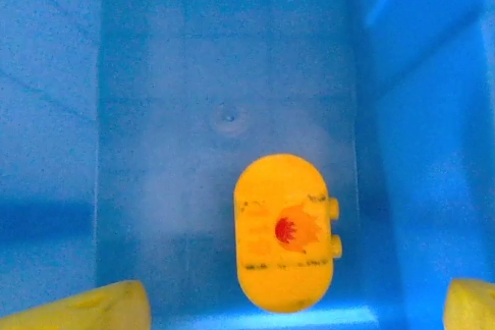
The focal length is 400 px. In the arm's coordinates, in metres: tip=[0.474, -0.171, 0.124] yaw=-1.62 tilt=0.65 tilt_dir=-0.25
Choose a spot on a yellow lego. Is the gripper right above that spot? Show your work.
Yellow lego: pixel (287, 249)
Where the gripper would land: (272, 272)
Offset right in the picture ~ 0.007 m
Offset up in the picture ~ 0.009 m
Picture right, in the arm's axes = (cos(yaw), sin(yaw)) = (cos(-1.62), sin(-1.62)) = (-0.049, -0.999)
Picture up, in the arm's axes = (-sin(yaw), cos(yaw)) = (0.999, -0.049)
Move = offset right * picture right + offset up * picture up = 0.007 * (-0.049, -0.999) + 0.009 * (0.999, -0.049) = (0.009, -0.007) m
New position = tip + move = (0.474, -0.171) + (0.009, -0.007) = (0.483, -0.178) m
Distance to move = sqrt(0.009**2 + (-0.007)**2) = 0.011 m
Lined up (within 0.02 m)? 0.011 < 0.02, so yes
